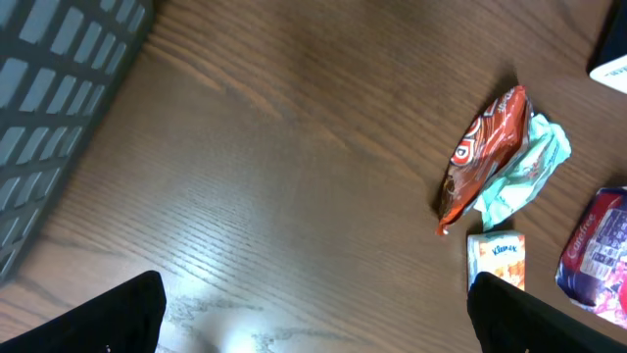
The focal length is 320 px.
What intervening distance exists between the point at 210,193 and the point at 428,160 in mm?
225

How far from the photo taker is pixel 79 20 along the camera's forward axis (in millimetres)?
176

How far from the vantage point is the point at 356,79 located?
317 mm

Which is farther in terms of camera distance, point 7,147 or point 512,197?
point 512,197

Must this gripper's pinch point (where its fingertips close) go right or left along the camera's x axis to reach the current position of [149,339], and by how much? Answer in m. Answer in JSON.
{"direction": "left", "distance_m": 0.045}

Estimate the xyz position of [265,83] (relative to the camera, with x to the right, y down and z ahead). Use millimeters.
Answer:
(-49, -90, 306)

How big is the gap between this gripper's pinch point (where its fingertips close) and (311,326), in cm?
26.9

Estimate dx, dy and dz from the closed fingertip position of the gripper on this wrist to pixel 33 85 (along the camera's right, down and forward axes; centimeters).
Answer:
(-14.9, -8.2, 7.2)

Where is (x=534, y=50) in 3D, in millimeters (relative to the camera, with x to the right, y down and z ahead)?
(234, -136, 337)

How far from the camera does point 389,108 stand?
323 mm

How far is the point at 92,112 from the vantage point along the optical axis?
9.88 inches

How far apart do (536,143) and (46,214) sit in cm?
46.2

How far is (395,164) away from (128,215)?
26.7cm

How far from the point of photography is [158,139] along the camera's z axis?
299 millimetres

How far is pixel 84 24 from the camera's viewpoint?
0.598 ft

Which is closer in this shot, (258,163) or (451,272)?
(258,163)

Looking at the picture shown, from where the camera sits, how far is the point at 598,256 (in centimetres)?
31.6

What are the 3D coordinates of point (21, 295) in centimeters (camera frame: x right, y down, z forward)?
(-27.7, 11.1, 29.7)

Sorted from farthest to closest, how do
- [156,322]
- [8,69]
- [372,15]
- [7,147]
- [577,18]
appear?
[577,18] > [372,15] > [7,147] > [8,69] > [156,322]

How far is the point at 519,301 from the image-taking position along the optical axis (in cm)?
7.3

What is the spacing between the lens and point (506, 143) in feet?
1.009

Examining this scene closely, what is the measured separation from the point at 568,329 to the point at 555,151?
1.030 feet

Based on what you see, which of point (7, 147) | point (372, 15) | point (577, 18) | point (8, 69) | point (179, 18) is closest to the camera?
point (8, 69)

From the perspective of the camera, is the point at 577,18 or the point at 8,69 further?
the point at 577,18

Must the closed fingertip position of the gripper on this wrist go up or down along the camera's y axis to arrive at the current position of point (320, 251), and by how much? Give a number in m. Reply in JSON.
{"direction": "down", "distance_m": 0.043}

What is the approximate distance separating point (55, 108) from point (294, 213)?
0.671ft

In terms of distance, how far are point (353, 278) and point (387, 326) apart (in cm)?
6.8
